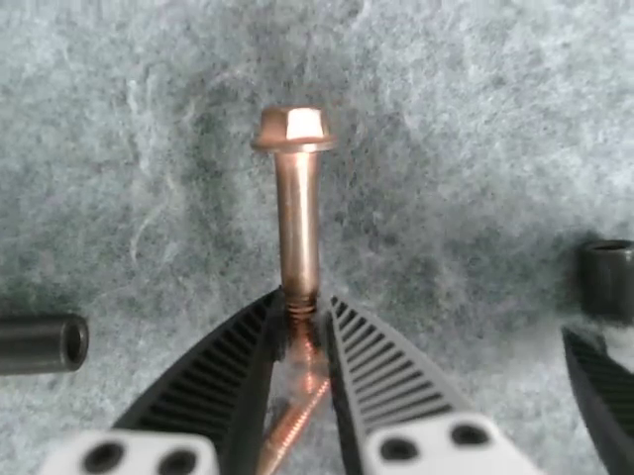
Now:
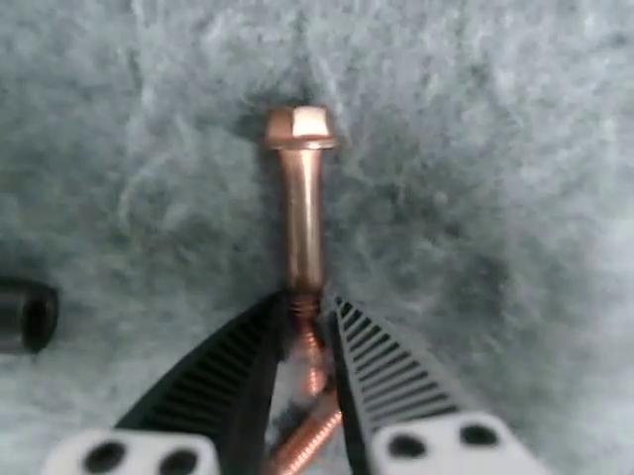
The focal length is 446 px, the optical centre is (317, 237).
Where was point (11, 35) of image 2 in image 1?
[37, 130]
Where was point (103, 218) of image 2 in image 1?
[118, 259]
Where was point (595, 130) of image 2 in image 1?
[488, 152]
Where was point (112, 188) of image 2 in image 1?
[123, 236]
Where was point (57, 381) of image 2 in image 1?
[92, 393]
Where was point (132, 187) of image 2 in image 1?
[139, 233]
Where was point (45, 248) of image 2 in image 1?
[74, 288]
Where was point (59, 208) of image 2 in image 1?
[84, 256]
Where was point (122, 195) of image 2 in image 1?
[132, 240]
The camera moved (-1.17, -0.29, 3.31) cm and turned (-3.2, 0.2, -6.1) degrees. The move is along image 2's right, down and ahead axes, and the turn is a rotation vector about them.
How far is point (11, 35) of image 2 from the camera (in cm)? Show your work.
Match in image 1: (37, 130)
Lens distortion: small
Without the rotation = (37, 130) rotated by (3.2, -0.2, 6.1) degrees = (45, 73)
Parallax in y = 73 - 35 = 38 px
Pixels from centre = 73 - 237 = -164 px
Depth = (focal length × move down - pixels from centre × move ahead) / parallax = (446 × (-0.29) - (-164) × 3.31) / 38 = (-129.34 - (-542.84)) / 38 = 413.5 / 38 = 10.9 cm
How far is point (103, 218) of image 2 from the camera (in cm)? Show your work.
Match in image 1: (118, 259)
Lens distortion: small
Without the rotation = (118, 259) rotated by (3.2, -0.2, 6.1) degrees = (116, 213)
Parallax in x = 116 - 103 = 13 px
Pixels from centre = 116 - 317 = -201 px
Depth = (focal length × move right - pixels from centre × move ahead) / parallax = (446 × (-1.17) - (-201) × 3.31) / 13 = (-521.82 - (-665.31)) / 13 = 143.49 / 13 = 11.0 cm
